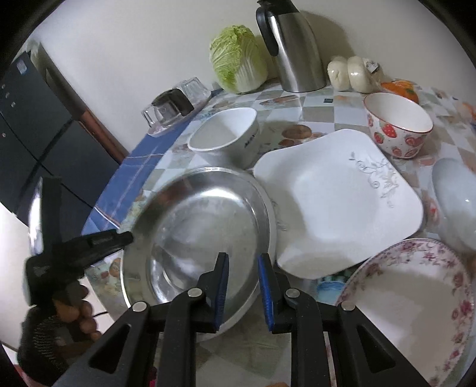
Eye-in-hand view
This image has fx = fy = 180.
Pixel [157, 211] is 0.025 metres above the table.
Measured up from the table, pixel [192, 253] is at 0.000 metres.
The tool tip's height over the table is 0.067 metres.
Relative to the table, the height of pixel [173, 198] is 0.022 metres.
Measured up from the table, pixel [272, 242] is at 0.034 metres.
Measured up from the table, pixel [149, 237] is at 0.018 metres.
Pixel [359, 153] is 0.017 metres above the table.
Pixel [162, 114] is 0.054 metres above the table.
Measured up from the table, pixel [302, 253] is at 0.020 metres.
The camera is 0.186 metres above the table.
